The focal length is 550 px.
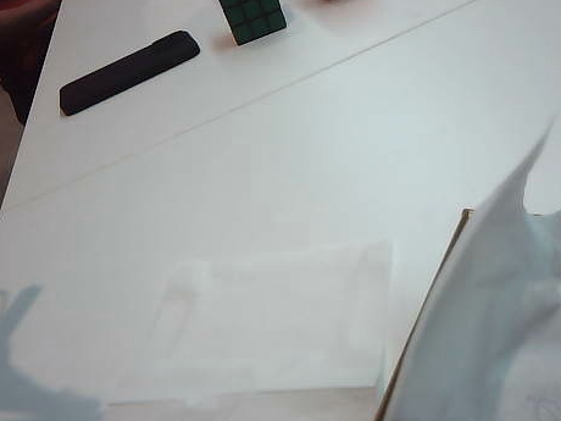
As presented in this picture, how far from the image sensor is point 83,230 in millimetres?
416

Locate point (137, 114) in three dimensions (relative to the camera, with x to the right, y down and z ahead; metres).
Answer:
(-0.138, -0.093, 0.554)

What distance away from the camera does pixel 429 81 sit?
15.95 inches

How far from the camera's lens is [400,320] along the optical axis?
0.247m

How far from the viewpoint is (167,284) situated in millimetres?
330

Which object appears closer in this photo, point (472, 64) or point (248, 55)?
point (472, 64)

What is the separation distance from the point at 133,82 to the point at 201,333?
0.407 m

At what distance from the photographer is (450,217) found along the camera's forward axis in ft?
0.941

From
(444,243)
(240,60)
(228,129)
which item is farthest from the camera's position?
(240,60)

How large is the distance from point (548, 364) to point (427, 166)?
0.201 metres

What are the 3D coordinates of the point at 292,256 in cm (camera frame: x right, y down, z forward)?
(0.6, 2.6, 30.8)

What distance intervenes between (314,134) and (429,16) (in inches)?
7.14

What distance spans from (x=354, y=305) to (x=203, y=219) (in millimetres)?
143

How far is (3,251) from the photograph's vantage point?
0.432 m

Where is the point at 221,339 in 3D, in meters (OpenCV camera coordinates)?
(-0.030, 0.065, 0.279)

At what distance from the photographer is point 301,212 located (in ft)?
1.106

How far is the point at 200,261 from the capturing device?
1.100 feet

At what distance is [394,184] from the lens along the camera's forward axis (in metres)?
0.326

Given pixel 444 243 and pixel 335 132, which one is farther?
pixel 335 132

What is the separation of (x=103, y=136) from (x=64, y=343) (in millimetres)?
267

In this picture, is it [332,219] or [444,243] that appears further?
[332,219]

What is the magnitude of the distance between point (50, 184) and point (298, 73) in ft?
0.773

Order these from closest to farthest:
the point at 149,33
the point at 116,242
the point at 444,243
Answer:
1. the point at 444,243
2. the point at 116,242
3. the point at 149,33
